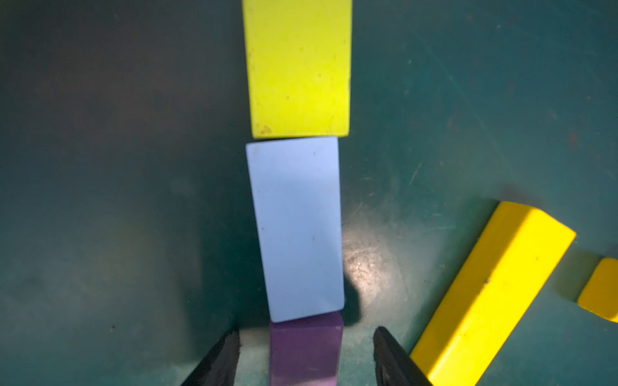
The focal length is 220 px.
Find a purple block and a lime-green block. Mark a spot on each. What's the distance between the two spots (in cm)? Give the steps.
Purple block: pixel (305, 351), depth ≈ 8.3 cm
Lime-green block: pixel (298, 67), depth ≈ 6.0 cm
Gap in the image plane ≈ 8.8 cm
Depth gap = 8.3 - 6.0 = 2.3 cm
Total distance = √(gap in the image plane² + depth gap²) = √(8.8² + 2.3²) = 9.1 cm
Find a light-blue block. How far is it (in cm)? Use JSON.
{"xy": [297, 226], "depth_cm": 7.3}
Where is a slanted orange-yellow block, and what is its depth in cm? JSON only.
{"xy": [491, 293], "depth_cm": 9.6}
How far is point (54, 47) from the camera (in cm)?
6.3
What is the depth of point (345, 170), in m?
0.085
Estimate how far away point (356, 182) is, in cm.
8.7
